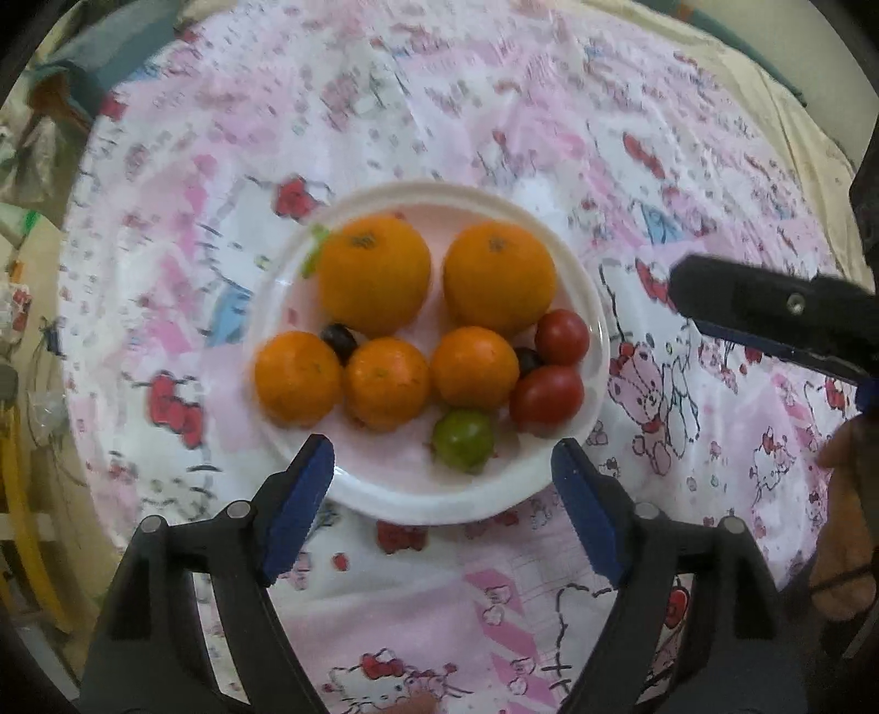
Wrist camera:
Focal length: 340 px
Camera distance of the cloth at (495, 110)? The depth is 23.9 cm.
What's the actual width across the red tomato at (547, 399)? I'd put it at 4.0 cm.
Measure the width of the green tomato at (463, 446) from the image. roughly 3.1 cm
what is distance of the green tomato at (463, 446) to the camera 15.5 cm.
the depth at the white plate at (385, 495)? Depth: 14.6 cm.
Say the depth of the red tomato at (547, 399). I'd say 15.6 cm.
